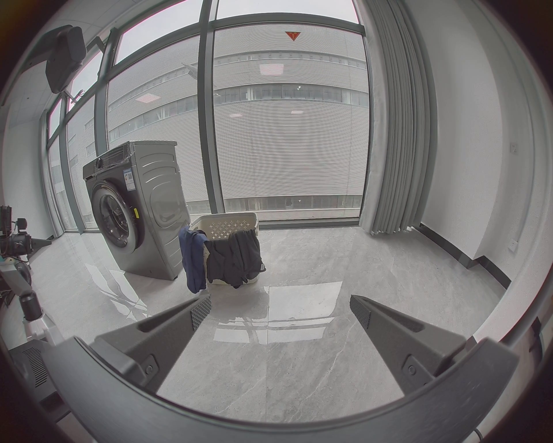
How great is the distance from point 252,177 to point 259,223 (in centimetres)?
44.3

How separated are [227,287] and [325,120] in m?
1.481

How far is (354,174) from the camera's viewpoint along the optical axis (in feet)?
4.369

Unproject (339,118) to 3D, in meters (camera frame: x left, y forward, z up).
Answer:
(-0.559, 1.116, 0.919)

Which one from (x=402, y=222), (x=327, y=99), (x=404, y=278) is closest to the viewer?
(x=404, y=278)

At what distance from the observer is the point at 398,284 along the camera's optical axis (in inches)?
28.05

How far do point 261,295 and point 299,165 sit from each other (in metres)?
1.085

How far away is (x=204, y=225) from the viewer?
88.0 cm

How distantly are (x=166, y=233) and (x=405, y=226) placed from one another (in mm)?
1982

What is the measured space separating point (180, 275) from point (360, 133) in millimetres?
1869

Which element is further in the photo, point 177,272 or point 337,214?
point 337,214

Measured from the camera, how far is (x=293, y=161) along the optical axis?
127.9 cm

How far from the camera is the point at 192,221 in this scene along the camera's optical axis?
1.463 meters

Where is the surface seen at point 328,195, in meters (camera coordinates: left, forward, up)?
(-0.508, 1.417, 0.248)

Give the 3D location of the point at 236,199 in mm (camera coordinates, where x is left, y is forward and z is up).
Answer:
(384, 1409, 207)

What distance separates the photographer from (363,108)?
106.5 centimetres

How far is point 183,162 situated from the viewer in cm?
121.6

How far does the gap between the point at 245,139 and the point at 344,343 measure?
59.26 inches

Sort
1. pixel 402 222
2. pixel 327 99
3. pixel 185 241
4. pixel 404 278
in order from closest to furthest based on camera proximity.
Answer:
pixel 185 241 < pixel 404 278 < pixel 327 99 < pixel 402 222

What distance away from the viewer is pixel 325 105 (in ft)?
3.510

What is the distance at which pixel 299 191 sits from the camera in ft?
4.581

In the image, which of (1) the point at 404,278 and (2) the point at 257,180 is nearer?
(1) the point at 404,278

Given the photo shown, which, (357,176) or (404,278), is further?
(357,176)
